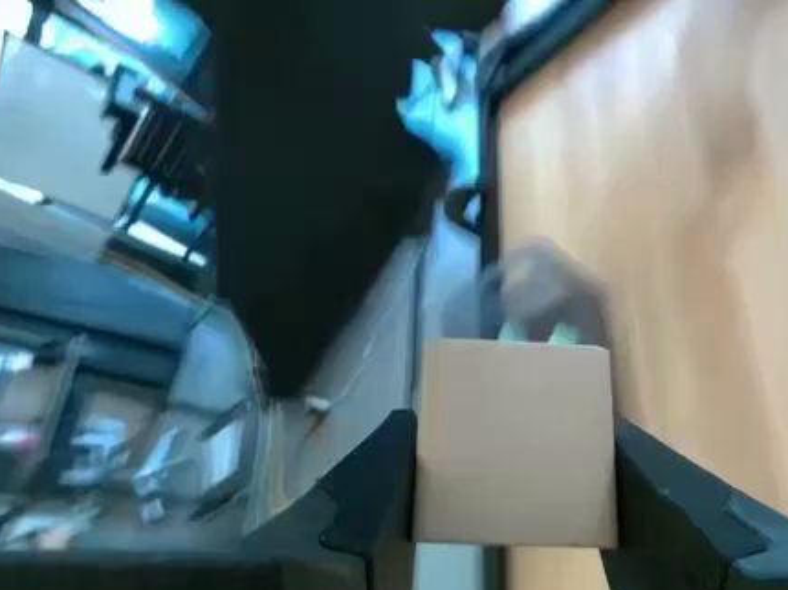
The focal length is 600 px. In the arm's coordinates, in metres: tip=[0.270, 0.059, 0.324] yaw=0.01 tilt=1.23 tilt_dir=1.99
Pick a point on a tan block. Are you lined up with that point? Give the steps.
Tan block: pixel (515, 446)
Going straight down, the gripper lands: right of the picture
Offset right in the picture ≈ 0.012 m (measured parallel to the ground, though from here the point appears left of the landing spot)
Offset up in the picture ≈ -0.011 m
Picture right, in the arm's axes = (cos(yaw), sin(yaw)) = (cos(0.01), sin(0.01)) = (1.000, 0.010)
Picture up, in the arm's axes = (-sin(yaw), cos(yaw)) = (-0.010, 1.000)
Move = offset right × picture right + offset up × picture up = 0.012 × (1.000, 0.010) + (-0.011) × (-0.010, 1.000) = (0.012, -0.011) m
Target = tip + move = (0.270, 0.059) + (0.012, -0.011) = (0.282, 0.048) m
Distance to move = √(0.012² + (-0.011)²) = 0.016 m
Lined up (within 0.02 m)? 0.016 < 0.02, so yes
